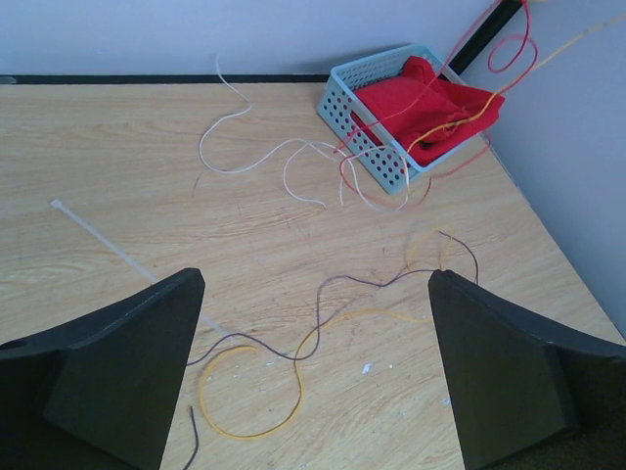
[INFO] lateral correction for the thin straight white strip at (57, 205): Left.
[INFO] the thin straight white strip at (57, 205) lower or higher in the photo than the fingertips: Higher.
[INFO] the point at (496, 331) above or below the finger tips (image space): Below.
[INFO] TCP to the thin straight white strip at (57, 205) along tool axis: 195 mm.
